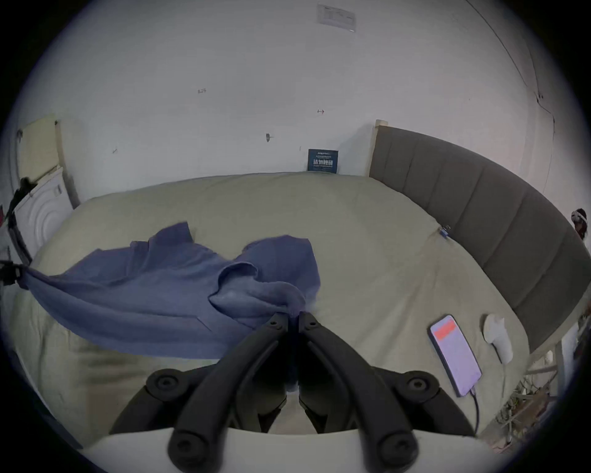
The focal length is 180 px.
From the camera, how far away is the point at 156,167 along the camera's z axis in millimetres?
748

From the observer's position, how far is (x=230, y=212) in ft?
1.633

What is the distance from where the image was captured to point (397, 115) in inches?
31.28

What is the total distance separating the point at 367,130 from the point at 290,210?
766 mm

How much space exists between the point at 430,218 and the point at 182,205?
85.6 cm

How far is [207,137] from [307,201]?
650 millimetres

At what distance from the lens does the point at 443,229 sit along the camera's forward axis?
1.368 ft

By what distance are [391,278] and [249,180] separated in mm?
678

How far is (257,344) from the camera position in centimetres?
7.1

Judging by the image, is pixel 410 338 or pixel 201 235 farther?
pixel 201 235

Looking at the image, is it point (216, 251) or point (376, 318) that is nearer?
point (376, 318)

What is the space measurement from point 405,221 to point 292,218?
1.143ft

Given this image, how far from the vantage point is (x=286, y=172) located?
0.879 metres

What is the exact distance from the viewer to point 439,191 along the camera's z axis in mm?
455

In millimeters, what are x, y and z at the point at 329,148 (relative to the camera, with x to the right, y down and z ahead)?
(188, -494, 889)

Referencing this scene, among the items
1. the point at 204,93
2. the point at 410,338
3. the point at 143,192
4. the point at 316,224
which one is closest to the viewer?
the point at 410,338

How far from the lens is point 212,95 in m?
0.612

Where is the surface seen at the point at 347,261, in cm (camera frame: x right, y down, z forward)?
(11.0, 5.3, 35.5)

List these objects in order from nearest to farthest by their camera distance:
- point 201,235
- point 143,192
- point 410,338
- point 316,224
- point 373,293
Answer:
point 410,338
point 373,293
point 201,235
point 316,224
point 143,192

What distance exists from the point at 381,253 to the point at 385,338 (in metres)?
0.204

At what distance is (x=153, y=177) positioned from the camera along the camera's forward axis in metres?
0.773

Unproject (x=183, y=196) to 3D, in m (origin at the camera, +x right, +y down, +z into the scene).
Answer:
(-0.448, -0.160, 0.600)
